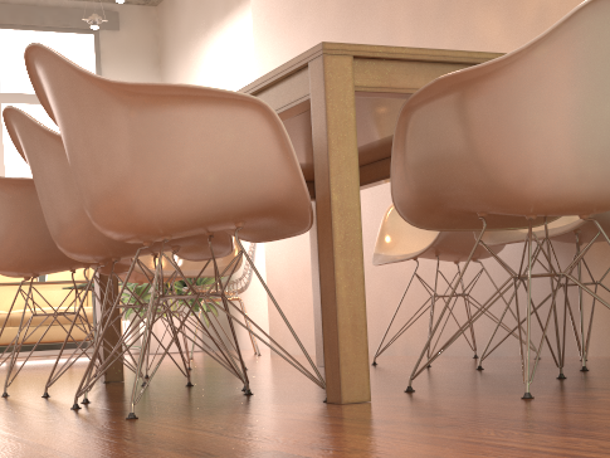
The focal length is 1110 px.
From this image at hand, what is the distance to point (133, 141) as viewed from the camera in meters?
2.48

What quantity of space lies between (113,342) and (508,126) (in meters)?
2.26

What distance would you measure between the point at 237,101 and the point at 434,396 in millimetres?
809

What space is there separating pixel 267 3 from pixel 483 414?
5340mm

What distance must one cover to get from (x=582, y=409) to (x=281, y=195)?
899mm

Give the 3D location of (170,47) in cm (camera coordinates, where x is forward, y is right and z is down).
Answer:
(1091, -129, -173)

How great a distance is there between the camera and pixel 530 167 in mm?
2483

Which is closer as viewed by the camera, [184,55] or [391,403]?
[391,403]

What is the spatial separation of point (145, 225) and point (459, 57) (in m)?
0.84

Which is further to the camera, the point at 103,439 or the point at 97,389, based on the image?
the point at 97,389

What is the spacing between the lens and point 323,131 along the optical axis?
8.31ft

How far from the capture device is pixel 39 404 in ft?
10.1

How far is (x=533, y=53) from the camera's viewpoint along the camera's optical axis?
244cm

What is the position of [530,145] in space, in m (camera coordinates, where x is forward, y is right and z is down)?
(2.47, 0.49, -0.18)

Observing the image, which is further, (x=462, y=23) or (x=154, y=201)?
(x=462, y=23)

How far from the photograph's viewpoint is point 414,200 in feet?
9.12

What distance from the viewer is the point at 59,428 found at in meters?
2.22

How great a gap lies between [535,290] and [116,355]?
174 cm

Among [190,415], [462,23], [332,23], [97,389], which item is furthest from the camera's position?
[332,23]

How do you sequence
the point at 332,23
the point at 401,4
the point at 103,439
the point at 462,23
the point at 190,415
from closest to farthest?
1. the point at 103,439
2. the point at 190,415
3. the point at 462,23
4. the point at 401,4
5. the point at 332,23

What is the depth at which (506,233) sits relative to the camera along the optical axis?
3731 millimetres

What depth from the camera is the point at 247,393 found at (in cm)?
301

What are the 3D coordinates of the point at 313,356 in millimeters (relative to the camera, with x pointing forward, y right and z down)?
(6228, 49, 721)
